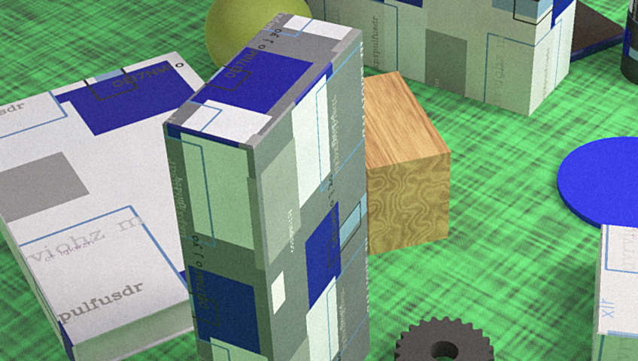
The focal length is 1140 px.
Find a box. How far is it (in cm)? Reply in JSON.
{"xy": [276, 198], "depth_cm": 42.6}
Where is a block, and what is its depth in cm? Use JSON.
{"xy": [402, 168], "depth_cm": 60.1}
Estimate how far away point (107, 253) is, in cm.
60.7
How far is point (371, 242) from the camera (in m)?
0.625
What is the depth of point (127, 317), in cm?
56.8
